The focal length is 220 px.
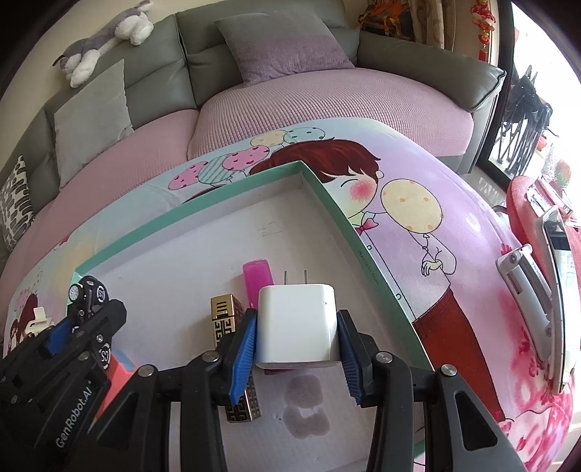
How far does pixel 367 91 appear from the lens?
0.401 metres

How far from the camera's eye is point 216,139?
36.7 centimetres

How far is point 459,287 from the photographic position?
0.131 m

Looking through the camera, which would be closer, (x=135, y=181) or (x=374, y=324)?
(x=374, y=324)

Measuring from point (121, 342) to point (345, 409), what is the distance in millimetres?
191

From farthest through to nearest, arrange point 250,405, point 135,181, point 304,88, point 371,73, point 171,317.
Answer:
point 371,73, point 304,88, point 135,181, point 171,317, point 250,405

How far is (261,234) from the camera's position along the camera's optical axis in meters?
0.186

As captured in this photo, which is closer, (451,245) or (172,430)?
(172,430)

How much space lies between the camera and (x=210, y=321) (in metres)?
0.150

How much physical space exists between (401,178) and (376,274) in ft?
0.418

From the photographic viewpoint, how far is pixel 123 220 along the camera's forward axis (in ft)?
0.792

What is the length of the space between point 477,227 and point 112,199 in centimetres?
56.1

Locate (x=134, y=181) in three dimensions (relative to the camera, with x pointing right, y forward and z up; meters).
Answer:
(-0.315, 0.338, 0.148)

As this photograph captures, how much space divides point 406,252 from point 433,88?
2.303ft

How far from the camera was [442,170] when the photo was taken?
207mm

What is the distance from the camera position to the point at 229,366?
0.237 feet

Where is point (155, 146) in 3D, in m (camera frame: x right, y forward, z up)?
(-0.325, 0.403, 0.259)

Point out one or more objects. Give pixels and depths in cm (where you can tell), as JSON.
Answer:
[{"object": "white plug charger", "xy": [298, 323], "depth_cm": 10.5}, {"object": "stand", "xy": [525, 284]}, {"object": "car", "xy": [87, 294]}]
